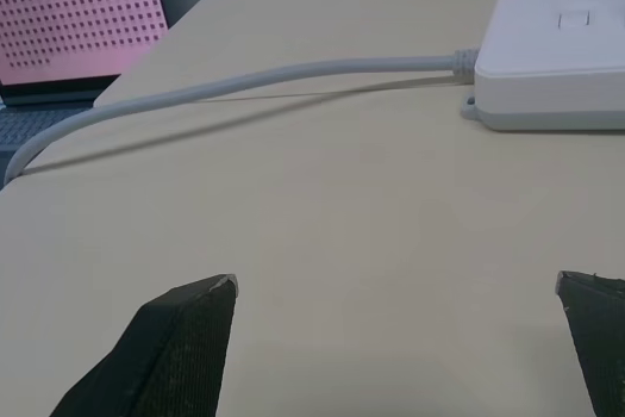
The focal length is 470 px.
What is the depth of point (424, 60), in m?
0.252
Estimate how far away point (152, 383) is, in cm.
6.3
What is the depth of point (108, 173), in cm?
25.1
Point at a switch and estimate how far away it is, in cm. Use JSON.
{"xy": [577, 18], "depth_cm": 21.3}
